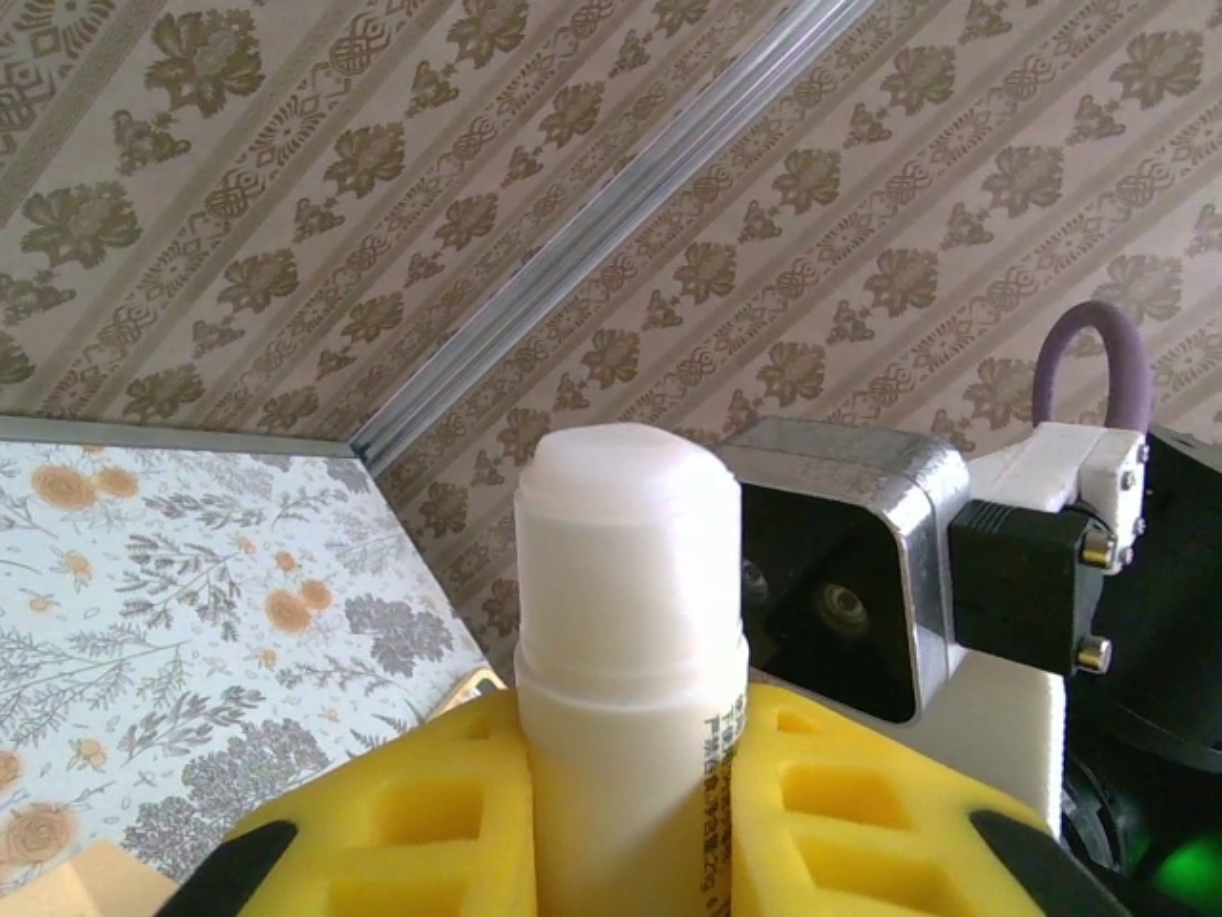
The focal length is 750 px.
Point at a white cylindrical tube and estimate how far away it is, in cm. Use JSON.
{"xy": [631, 663], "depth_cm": 7.1}
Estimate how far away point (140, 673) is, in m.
0.475
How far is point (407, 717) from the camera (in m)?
0.636
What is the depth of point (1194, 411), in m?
0.631
